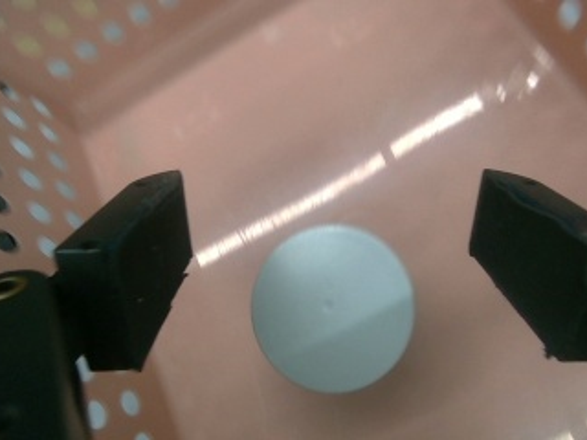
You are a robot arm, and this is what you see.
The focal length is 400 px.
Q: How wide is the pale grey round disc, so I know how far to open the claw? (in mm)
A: 39 millimetres
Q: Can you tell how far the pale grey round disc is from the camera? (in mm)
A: 95 millimetres
